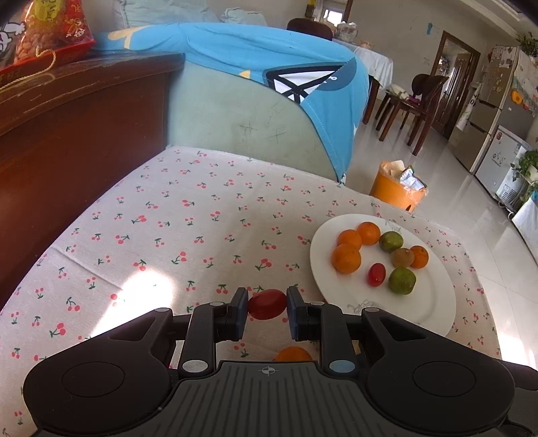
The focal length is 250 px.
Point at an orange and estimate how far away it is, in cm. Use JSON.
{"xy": [346, 257], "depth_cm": 25.6}
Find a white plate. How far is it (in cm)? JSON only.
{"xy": [430, 305], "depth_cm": 25.0}
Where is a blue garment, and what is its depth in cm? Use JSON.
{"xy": [271, 56], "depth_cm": 30.1}
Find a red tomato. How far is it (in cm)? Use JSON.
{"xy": [376, 273], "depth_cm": 25.7}
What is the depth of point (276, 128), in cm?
37.3
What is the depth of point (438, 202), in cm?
131.0
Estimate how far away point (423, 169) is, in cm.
171.2
